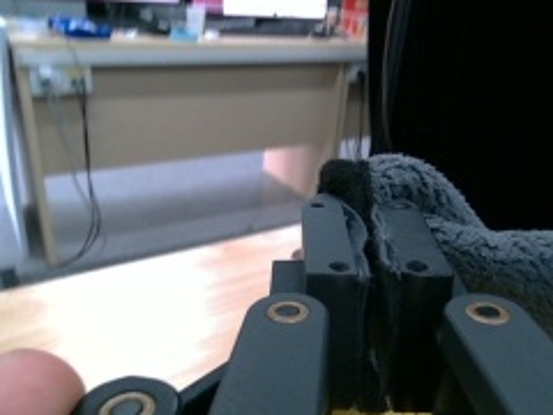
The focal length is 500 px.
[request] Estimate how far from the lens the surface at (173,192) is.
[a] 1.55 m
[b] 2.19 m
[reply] b
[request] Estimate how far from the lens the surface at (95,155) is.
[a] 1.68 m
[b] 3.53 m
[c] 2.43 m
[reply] a
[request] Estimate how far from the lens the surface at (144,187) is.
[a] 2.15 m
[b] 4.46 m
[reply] a
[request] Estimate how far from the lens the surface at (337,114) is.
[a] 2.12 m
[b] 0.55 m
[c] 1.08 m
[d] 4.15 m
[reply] a
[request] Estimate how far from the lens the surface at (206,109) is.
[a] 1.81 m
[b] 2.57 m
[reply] a
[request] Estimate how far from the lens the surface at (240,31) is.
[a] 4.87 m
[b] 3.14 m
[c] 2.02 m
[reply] c
